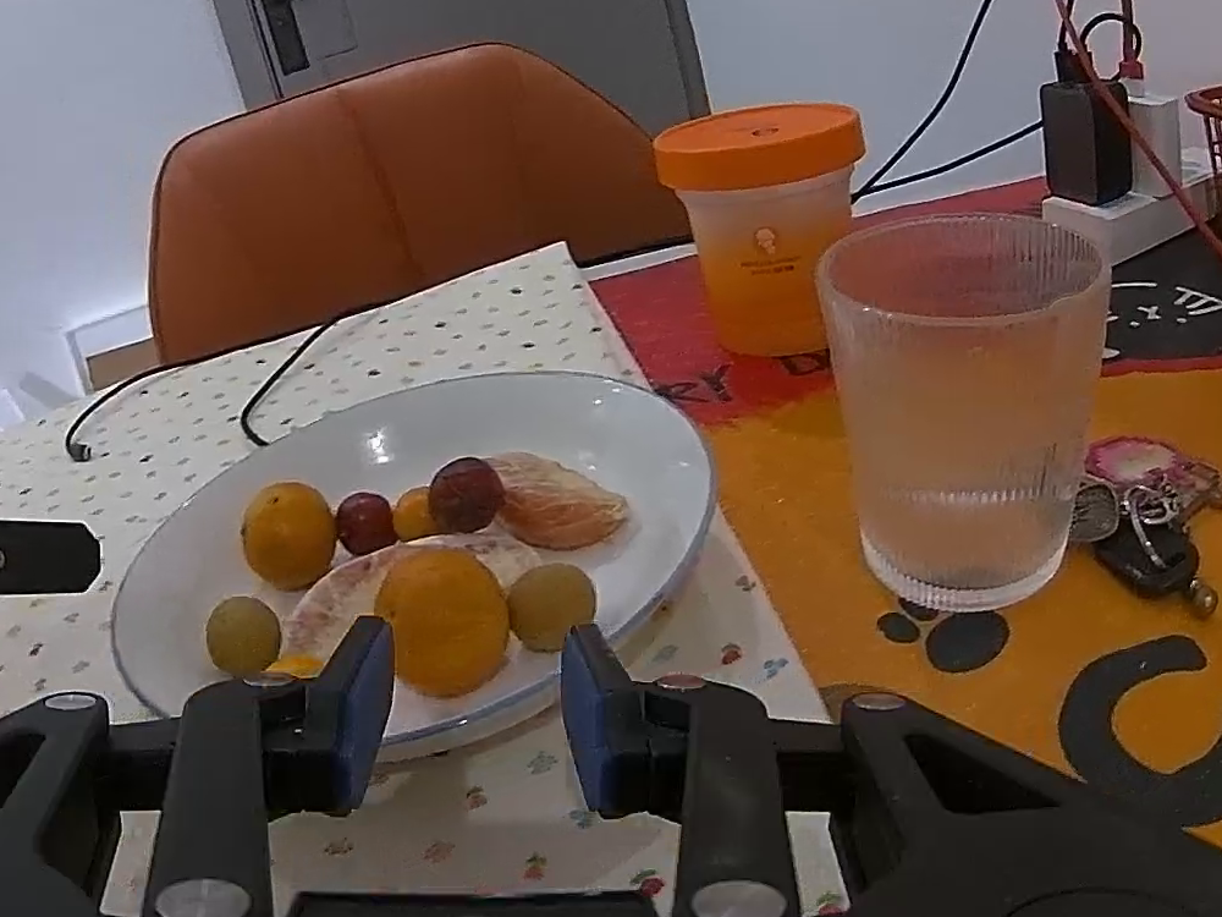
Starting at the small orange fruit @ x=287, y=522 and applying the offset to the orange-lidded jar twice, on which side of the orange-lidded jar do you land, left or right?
Right.
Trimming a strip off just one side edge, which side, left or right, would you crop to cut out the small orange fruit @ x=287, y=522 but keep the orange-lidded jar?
Left.
